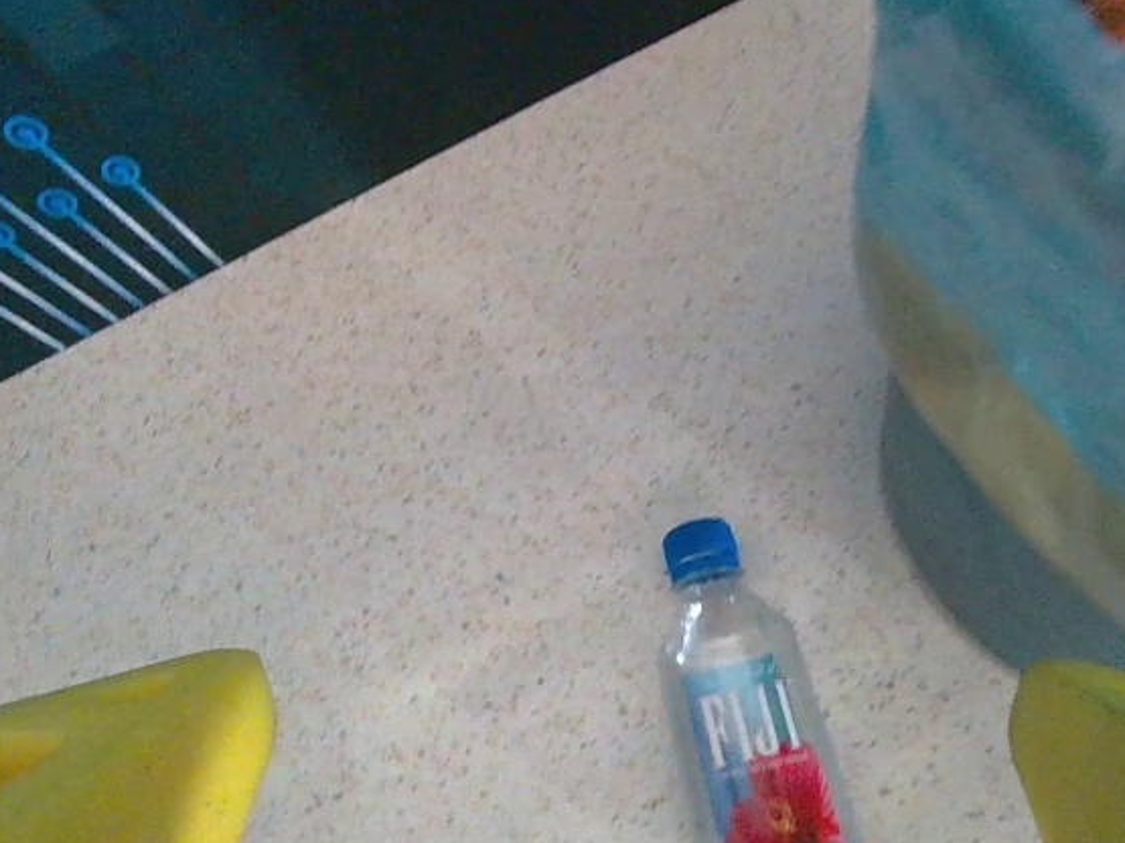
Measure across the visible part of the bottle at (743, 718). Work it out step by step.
True size ≈ 5.7 cm
Edges: (676, 737), (816, 698)
Size in pixels = √((816 - 676)² + (737 - 698)²) = 145 px
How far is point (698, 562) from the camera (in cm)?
32.2
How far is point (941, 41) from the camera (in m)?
0.109
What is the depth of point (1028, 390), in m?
0.121
